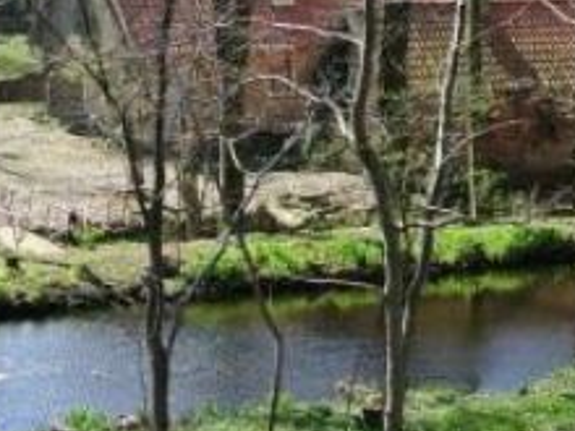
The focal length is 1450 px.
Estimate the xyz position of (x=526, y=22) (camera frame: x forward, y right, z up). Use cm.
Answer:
(2727, 456, 368)

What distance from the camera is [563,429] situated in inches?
427

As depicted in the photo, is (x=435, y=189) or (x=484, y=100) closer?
(x=435, y=189)

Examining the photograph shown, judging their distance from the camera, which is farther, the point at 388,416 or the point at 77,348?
the point at 77,348

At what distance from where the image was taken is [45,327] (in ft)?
53.0

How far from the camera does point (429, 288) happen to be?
18.9 metres

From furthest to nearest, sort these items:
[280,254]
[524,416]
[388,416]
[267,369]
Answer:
[280,254]
[267,369]
[524,416]
[388,416]

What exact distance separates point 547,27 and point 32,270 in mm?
13676

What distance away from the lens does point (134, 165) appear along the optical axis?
749 centimetres

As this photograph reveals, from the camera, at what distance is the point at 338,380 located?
14.2m

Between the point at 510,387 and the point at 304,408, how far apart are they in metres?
2.97

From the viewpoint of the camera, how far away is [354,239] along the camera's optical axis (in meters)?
19.3

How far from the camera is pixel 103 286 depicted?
48.8 feet

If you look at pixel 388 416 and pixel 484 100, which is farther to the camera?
pixel 484 100

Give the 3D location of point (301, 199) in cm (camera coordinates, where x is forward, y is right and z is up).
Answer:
(2262, 23, 25)

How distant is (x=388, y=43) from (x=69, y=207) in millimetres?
6849

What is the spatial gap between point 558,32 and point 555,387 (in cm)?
1551

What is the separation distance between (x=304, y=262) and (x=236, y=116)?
7.14 m

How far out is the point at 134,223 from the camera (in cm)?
2123

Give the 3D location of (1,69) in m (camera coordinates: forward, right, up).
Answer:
(39.52, -7.70, 3.96)

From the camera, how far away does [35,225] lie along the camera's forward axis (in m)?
21.0

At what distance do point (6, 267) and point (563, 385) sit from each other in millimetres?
7205

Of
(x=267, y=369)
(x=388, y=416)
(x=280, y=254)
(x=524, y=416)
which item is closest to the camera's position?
(x=388, y=416)
